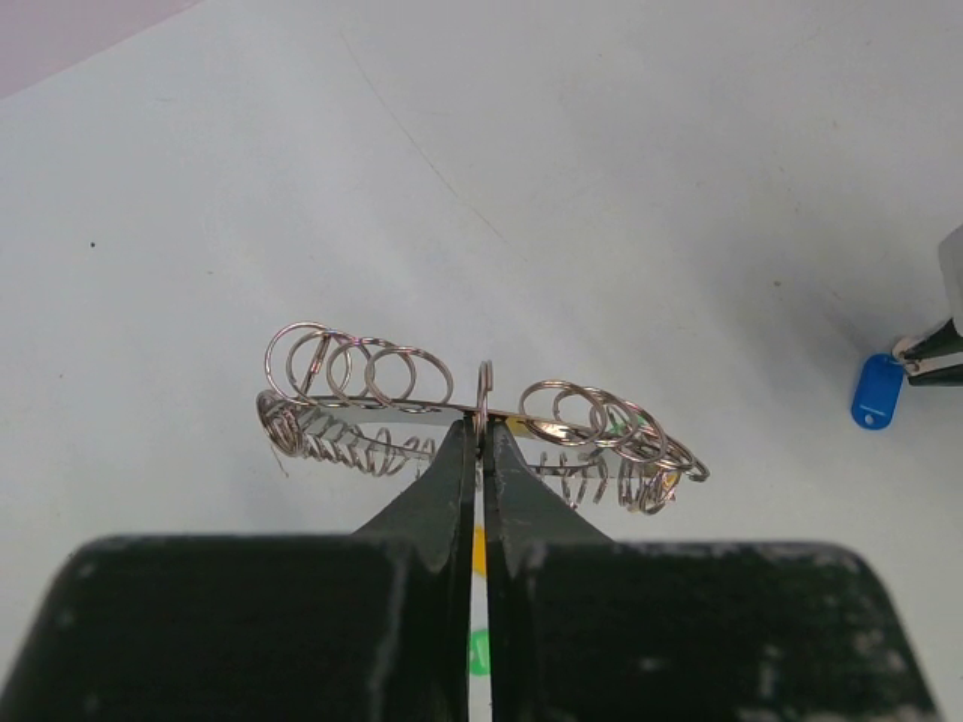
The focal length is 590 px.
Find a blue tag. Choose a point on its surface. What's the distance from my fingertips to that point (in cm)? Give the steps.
Where the fingertips would meet: pixel (479, 435), depth ≈ 14.9 cm
Blue tag: pixel (880, 379), depth ≈ 35.3 cm
Forward = object depth - fingertip depth = 35.3 - 14.9 = 20.4 cm
Right of the fingertips ≈ 24.1 cm
Down from the fingertips ≈ -0.9 cm
Straight-line distance = √(forward² + right² + down²) = √(20.4² + 24.1² + (-0.9)²) = 31.6 cm
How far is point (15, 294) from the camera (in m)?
0.412
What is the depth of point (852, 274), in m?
0.378
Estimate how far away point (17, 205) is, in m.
0.435
